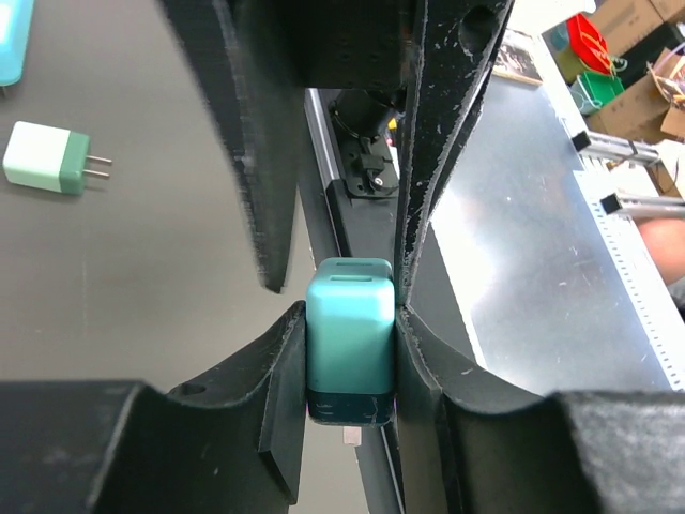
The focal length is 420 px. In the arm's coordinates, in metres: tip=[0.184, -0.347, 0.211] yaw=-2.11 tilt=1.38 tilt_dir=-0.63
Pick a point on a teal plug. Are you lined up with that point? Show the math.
Teal plug: at (46, 157)
Spot straight below the gripper: (350, 311)
Offset right in the picture ≈ -0.157 m
Offset up in the picture ≈ 0.139 m
Picture right, in the arm's axes = (cos(yaw), sin(yaw)) = (cos(-2.11), sin(-2.11)) = (-0.513, -0.858)
Picture up, in the arm's axes = (-sin(yaw), cos(yaw)) = (0.858, -0.513)
Move = offset right · picture right + offset up · picture up = -0.157 · (-0.513, -0.858) + 0.139 · (0.858, -0.513) = (0.200, 0.063) m
Goal = tip + move = (0.184, -0.347) + (0.200, 0.063) = (0.384, -0.284) m
Distance to move = √(0.200² + 0.063²) = 0.210 m
Lined up (within 0.02 m)? 0.210 ≥ 0.02, so no
